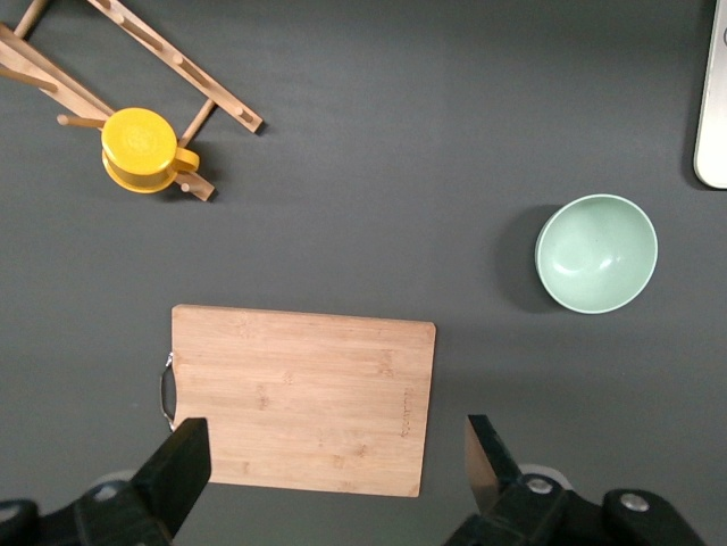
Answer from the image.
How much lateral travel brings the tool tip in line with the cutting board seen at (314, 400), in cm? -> left: 5.9 cm
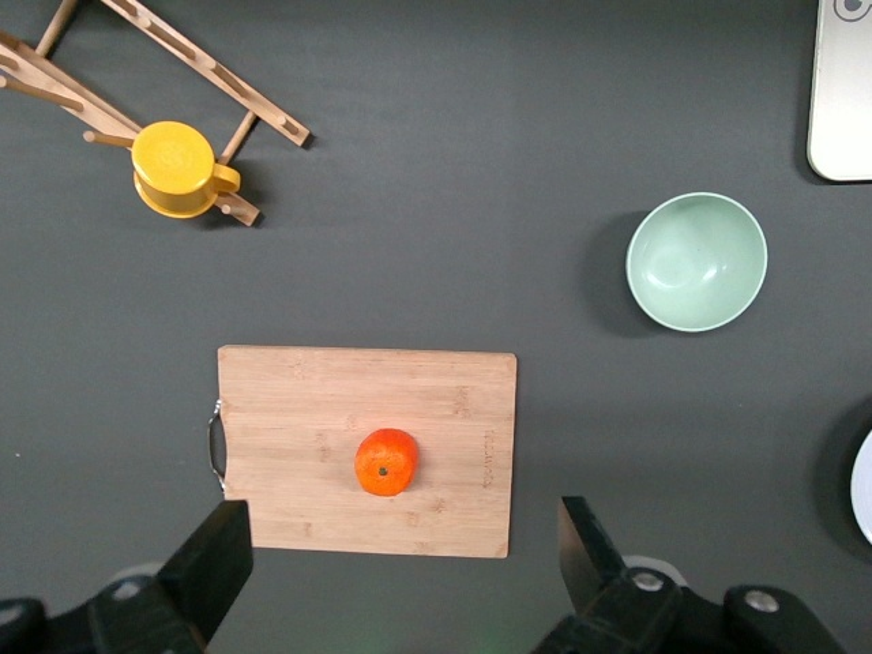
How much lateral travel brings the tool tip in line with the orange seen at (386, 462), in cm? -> left: 4.5 cm
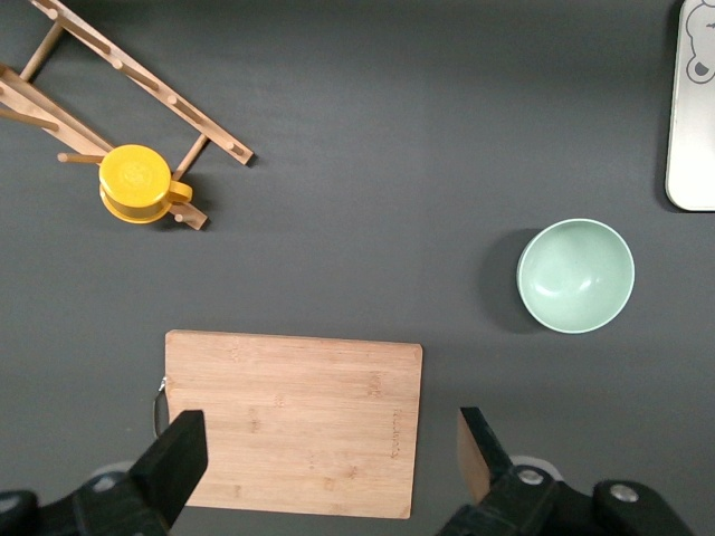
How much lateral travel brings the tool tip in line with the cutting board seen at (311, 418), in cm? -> left: 5.6 cm
